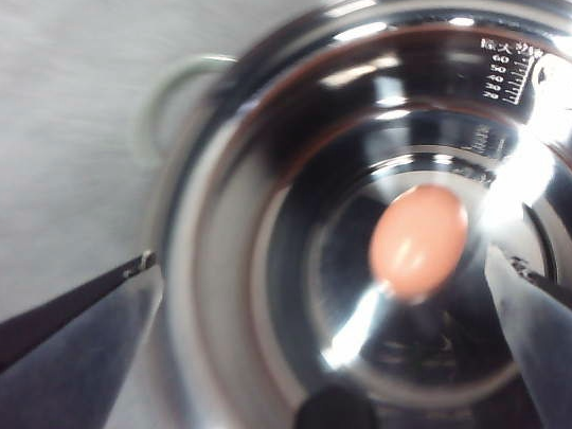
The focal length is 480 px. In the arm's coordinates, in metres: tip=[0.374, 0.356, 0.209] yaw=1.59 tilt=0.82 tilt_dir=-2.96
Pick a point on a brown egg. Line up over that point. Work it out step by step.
Brown egg: pixel (419, 232)
Where the gripper would land: (370, 333)
Error right in the image ≈ 0.030 m
Error up in the image ≈ 0.036 m
Image right, in the arm's axes = (cos(yaw), sin(yaw)) = (cos(1.59), sin(1.59)) = (-0.019, 1.000)
Image up, in the arm's axes = (-sin(yaw), cos(yaw)) = (-1.000, -0.019)
Move = error right × image right + error up × image up = 0.030 × (-0.019, 1.000) + 0.036 × (-1.000, -0.019) = (-0.037, 0.029) m
New position = tip + move = (0.374, 0.356) + (-0.037, 0.029) = (0.337, 0.385) m
Length of the move = √((-0.037)² + 0.029²) = 0.047 m
Lined up before the move (within 0.02 m)? 0.047 ≥ 0.02, so no
